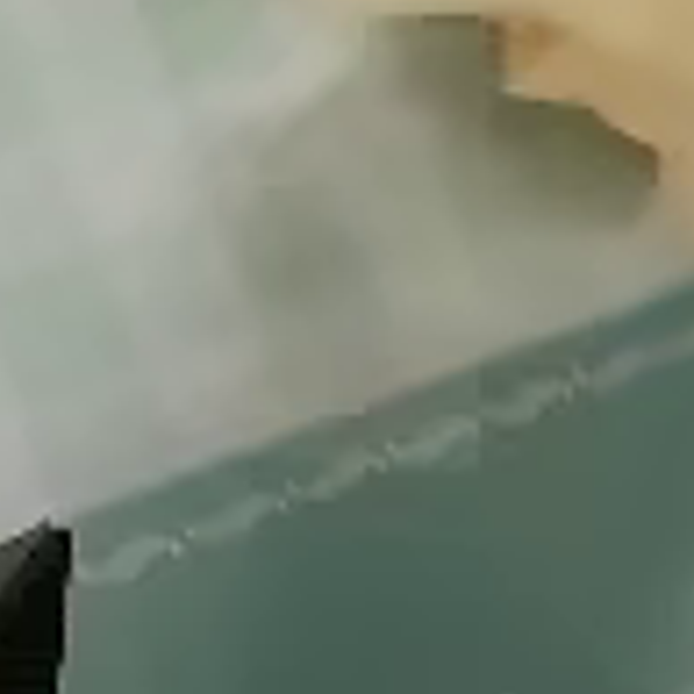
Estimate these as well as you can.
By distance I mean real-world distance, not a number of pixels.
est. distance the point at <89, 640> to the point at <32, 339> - 0.089 metres.
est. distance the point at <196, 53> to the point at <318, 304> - 0.087 metres.
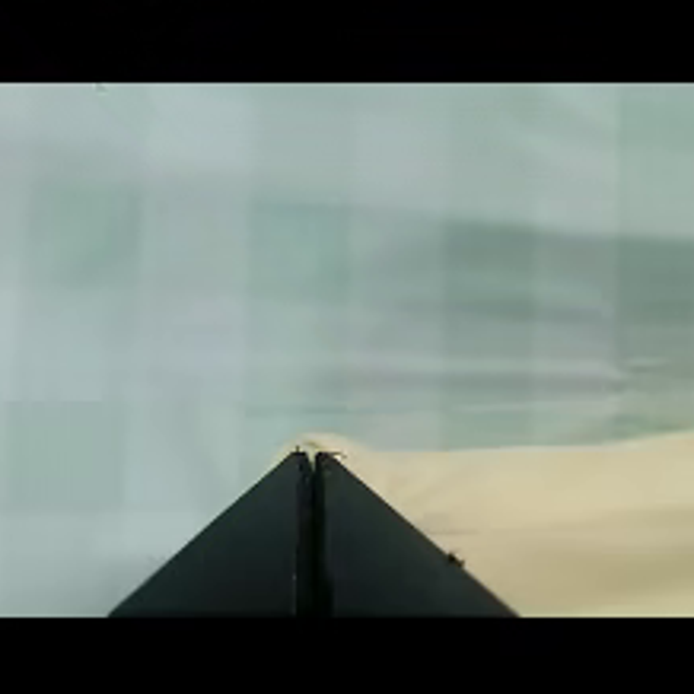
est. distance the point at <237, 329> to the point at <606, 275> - 0.152 metres.
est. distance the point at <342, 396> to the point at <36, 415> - 0.106 metres.
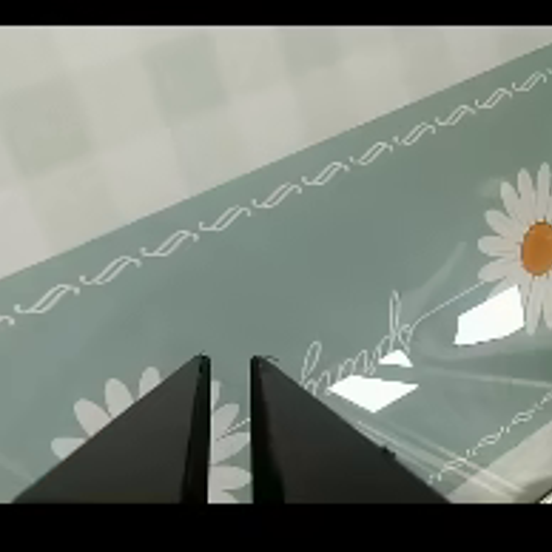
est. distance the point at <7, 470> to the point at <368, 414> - 0.219 metres.
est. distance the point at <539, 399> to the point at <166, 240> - 0.318 metres.
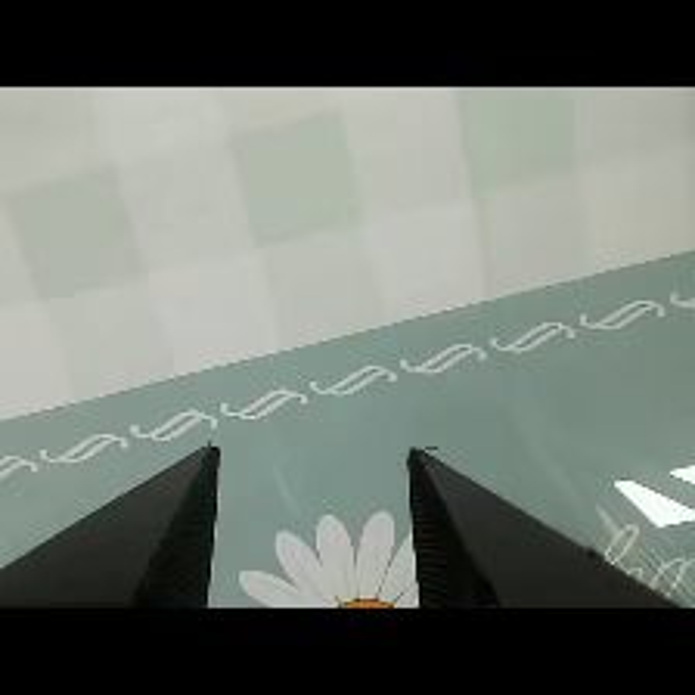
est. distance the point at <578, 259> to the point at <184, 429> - 0.156 metres.
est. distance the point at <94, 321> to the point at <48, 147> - 0.059 metres.
